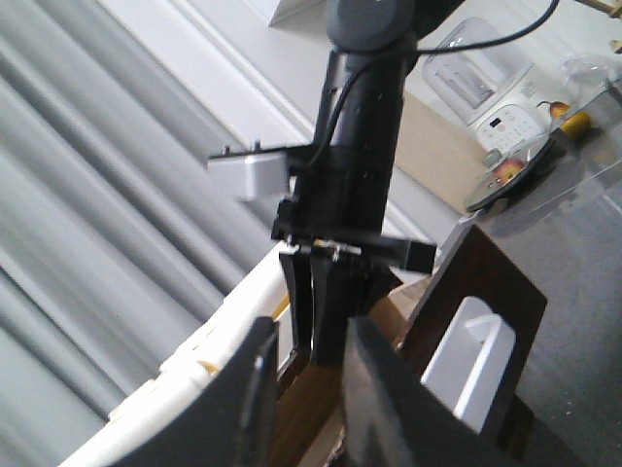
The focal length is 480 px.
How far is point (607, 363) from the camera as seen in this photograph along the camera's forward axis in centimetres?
43.0

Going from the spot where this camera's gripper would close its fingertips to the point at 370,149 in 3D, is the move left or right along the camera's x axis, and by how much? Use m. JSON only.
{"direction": "right", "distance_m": 0.037}

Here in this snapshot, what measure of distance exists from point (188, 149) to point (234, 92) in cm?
21.6

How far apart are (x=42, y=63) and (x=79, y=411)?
756 mm

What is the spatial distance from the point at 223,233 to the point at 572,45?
1.097 metres

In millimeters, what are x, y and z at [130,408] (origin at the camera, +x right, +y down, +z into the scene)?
(-28, 30, 74)

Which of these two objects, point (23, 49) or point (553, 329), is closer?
point (553, 329)

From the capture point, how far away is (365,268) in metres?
0.284

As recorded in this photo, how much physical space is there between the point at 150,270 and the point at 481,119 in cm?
95.3

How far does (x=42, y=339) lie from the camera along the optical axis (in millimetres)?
757

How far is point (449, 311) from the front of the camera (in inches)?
11.82

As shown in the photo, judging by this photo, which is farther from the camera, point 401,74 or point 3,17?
point 3,17

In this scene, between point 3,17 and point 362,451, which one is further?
point 3,17

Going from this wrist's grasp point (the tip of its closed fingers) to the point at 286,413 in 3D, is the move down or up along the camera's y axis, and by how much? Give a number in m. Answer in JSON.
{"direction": "down", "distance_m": 0.142}

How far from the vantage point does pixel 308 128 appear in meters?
1.270

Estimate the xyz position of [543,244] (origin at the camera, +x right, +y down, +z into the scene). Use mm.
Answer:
(358, 47, 744)

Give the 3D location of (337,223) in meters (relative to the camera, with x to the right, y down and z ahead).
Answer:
(0.016, 0.005, 0.284)

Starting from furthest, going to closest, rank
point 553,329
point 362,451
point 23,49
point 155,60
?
point 155,60 > point 23,49 > point 553,329 > point 362,451

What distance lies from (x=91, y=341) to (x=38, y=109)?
0.548 m

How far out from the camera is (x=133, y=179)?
3.234ft

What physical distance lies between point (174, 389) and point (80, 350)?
2.630 feet

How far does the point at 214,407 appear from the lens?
0.078 metres

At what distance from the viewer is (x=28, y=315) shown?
0.759 metres

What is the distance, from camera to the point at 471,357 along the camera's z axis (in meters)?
0.277

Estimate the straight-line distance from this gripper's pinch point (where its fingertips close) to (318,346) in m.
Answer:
0.181

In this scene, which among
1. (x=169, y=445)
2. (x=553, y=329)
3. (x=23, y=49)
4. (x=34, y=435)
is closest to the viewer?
(x=169, y=445)

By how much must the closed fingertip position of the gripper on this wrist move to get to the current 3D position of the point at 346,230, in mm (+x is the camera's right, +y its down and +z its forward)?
(21, -24, 165)
